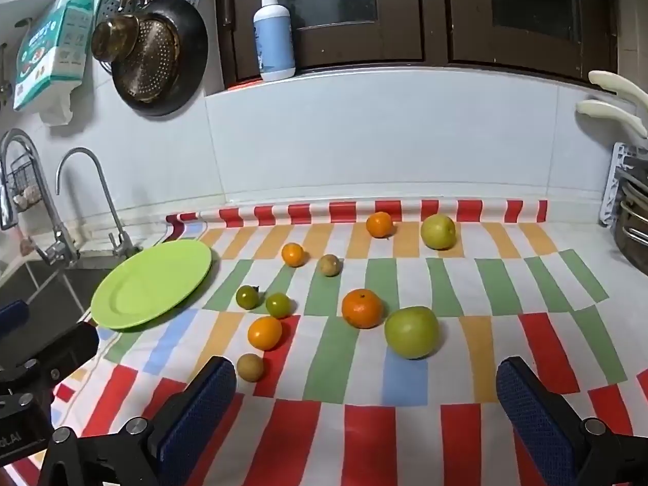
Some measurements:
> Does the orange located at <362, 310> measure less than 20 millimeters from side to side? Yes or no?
no
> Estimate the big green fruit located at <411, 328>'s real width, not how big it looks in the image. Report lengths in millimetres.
Probably around 49 millimeters.
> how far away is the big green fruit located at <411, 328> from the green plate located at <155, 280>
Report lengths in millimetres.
I'd say 399 millimeters.
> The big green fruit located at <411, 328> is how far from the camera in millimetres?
Somewhere near 267 millimeters.
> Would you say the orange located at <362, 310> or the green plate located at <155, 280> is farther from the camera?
The green plate is more distant.
